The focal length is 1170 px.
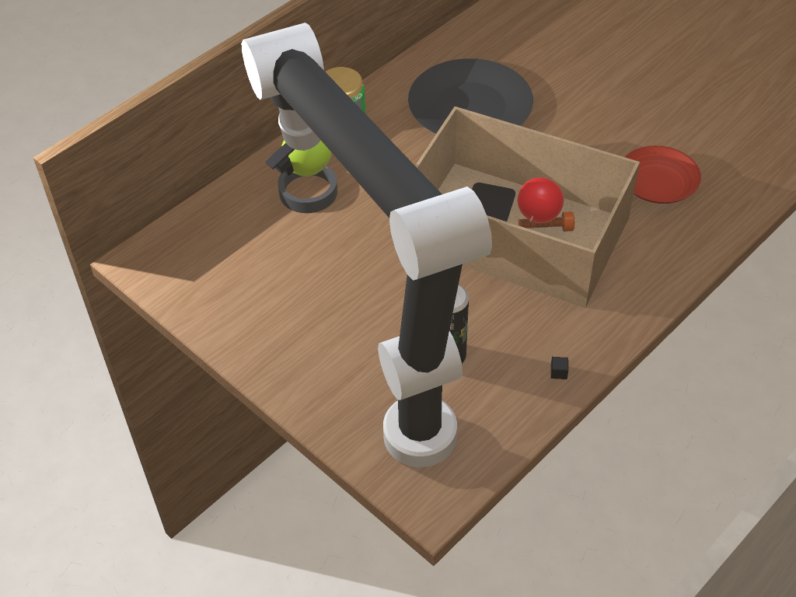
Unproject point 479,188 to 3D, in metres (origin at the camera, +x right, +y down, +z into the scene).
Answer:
(0.129, -0.175, 1.853)

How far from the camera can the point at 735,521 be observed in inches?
48.23

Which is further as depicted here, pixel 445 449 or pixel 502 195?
pixel 502 195

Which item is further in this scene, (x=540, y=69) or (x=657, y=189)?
(x=540, y=69)

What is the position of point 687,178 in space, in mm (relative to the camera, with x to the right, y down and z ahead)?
(462, -191, 1859)

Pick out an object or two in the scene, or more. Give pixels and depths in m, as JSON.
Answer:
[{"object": "block", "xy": [559, 368], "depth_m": 1.611}]

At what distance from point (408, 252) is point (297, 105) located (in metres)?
0.291

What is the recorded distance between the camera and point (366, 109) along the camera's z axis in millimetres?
1995

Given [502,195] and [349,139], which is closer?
[349,139]

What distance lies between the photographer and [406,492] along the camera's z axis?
151.6cm

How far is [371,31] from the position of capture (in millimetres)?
2035

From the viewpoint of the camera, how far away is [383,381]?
1.630m

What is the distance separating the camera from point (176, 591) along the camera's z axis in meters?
2.400

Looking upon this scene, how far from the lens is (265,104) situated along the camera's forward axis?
1.928 metres

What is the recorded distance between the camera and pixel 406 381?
4.581 feet

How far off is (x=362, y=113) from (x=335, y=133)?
40 millimetres

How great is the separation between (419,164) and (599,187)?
287 millimetres

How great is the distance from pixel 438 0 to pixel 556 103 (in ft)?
1.058
